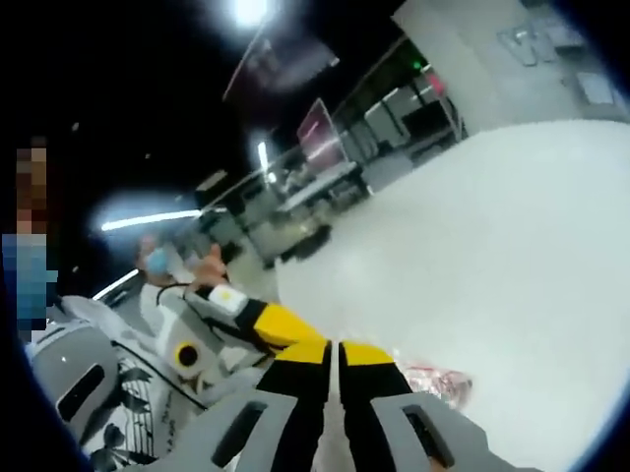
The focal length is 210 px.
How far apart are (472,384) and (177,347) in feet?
0.74

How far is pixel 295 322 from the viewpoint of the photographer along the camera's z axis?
0.480 feet

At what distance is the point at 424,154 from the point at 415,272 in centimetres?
245.2

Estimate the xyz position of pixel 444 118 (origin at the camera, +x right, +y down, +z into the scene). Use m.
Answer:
(1.473, -1.606, 1.998)

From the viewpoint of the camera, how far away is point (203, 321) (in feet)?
0.54

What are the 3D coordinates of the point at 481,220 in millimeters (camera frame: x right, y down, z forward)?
(215, -33, 234)

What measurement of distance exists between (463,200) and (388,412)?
1.230ft

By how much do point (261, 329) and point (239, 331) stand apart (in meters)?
0.03

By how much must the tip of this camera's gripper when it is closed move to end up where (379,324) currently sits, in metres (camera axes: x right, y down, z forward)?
(0.040, 0.026, 0.068)

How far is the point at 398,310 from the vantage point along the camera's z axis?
0.20 m

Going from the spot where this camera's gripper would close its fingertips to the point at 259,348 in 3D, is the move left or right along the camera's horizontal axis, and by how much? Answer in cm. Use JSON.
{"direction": "left", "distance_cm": 7.1}

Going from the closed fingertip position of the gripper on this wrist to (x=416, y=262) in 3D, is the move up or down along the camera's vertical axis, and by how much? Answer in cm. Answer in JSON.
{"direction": "up", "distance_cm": 3.2}

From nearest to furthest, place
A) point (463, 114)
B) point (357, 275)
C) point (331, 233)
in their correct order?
point (357, 275) < point (331, 233) < point (463, 114)

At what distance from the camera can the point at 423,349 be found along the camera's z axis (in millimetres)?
140

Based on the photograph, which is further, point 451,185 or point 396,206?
point 396,206

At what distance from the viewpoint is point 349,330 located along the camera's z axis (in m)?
0.21

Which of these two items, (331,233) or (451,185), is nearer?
(451,185)

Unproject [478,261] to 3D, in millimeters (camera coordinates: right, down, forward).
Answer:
(163, 19, 183)

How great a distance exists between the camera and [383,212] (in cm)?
49.1

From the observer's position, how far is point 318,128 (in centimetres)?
64.2

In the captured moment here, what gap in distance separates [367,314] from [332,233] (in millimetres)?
362

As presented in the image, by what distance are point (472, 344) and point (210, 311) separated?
0.699 ft

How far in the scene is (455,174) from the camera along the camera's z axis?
0.45 metres

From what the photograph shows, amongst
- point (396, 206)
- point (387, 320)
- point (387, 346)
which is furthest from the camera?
point (396, 206)

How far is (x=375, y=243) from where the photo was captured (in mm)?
367

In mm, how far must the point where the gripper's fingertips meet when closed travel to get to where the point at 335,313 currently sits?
128

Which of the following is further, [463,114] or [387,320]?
[463,114]
